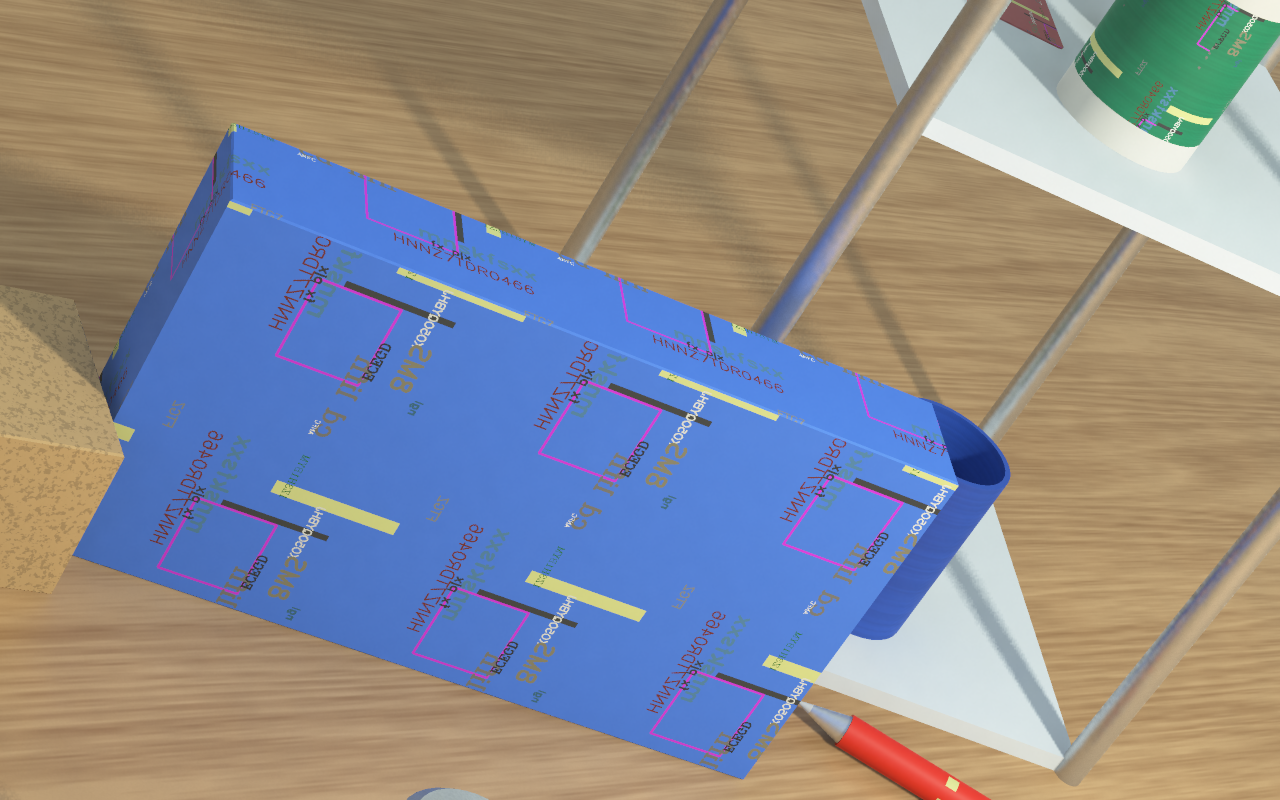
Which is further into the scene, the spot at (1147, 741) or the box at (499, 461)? spot at (1147, 741)
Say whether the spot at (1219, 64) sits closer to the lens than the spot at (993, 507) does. yes
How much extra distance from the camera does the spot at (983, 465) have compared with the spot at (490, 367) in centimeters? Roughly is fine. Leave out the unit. 28
